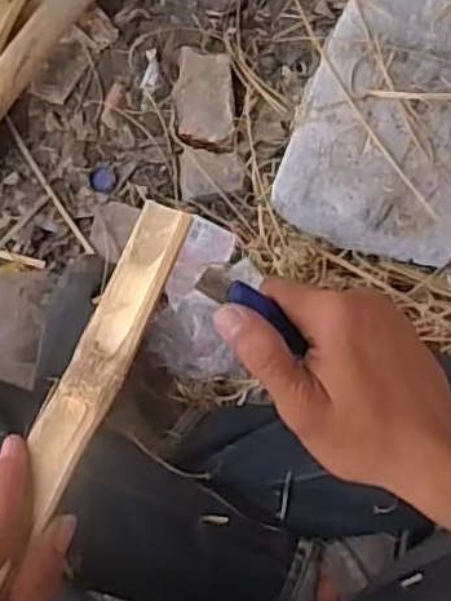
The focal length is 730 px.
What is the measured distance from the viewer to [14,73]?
2.478 ft

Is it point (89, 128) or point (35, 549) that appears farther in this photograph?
point (89, 128)

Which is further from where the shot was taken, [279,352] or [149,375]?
[149,375]

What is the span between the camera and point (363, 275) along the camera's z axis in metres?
0.771

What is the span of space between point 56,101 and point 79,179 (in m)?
0.100

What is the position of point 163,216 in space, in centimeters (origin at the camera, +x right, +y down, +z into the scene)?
(-3.3, -4.6, 38.8)

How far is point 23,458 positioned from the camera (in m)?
0.379

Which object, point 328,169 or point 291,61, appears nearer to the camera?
point 328,169

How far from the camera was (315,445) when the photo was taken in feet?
1.198

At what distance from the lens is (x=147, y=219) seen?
1.286 ft

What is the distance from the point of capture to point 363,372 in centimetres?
35.9

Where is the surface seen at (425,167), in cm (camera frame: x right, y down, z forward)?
(20.2, -13.5, 71.9)

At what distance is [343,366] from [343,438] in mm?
35

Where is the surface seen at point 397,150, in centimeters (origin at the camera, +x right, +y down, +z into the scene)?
(17.5, -15.2, 72.1)

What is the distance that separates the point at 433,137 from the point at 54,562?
537 millimetres

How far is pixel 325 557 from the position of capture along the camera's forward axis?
0.651 metres

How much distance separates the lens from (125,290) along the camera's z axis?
38.7 centimetres

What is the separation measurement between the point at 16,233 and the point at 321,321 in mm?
508

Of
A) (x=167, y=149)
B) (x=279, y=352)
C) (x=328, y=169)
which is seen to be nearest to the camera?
(x=279, y=352)

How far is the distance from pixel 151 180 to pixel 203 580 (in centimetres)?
40.4

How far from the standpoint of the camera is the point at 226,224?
786 millimetres

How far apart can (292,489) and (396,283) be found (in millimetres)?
246

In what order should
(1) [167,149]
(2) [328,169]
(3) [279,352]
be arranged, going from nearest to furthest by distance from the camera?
(3) [279,352] → (2) [328,169] → (1) [167,149]
